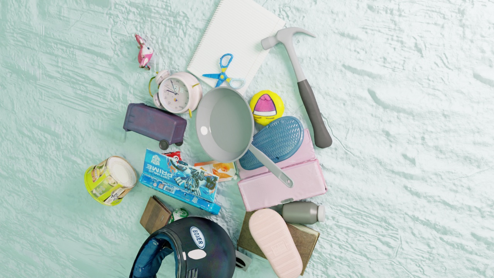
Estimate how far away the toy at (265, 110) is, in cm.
91.5
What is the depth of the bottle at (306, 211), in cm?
94.3
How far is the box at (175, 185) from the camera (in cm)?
102.6
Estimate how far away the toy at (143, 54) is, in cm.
99.4
